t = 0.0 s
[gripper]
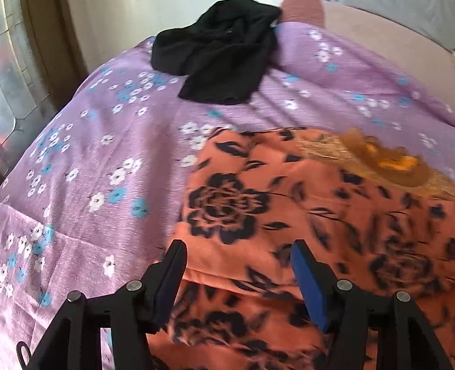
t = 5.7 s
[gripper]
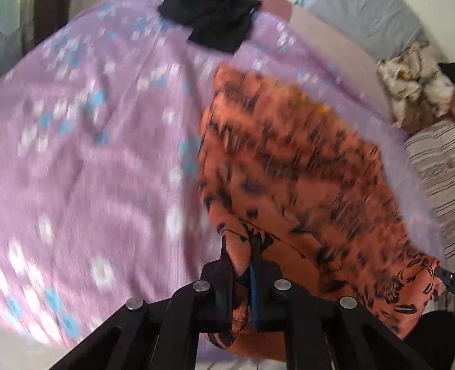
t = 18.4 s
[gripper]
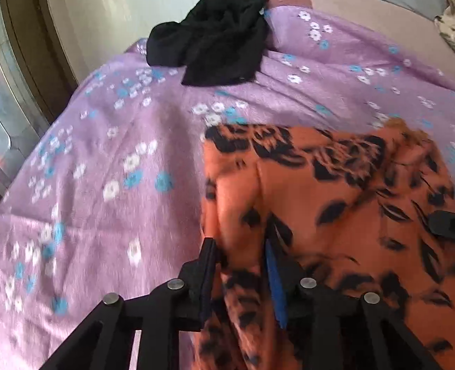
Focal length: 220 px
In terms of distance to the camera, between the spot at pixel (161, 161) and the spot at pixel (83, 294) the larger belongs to the spot at pixel (161, 161).
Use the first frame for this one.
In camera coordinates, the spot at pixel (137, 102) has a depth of 349 mm.
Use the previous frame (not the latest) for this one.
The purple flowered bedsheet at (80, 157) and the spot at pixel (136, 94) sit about 135 mm from each other.
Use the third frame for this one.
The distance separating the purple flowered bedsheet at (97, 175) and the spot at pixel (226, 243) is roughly 197 mm.
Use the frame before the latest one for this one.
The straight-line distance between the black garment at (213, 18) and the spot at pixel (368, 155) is 503 mm.
